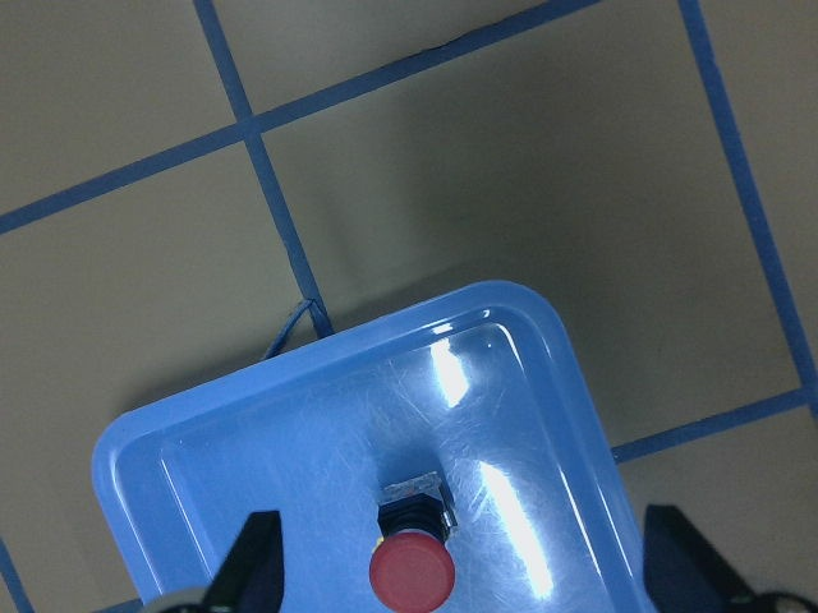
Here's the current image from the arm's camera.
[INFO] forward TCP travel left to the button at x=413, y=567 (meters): 0.091
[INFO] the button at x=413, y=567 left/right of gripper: left
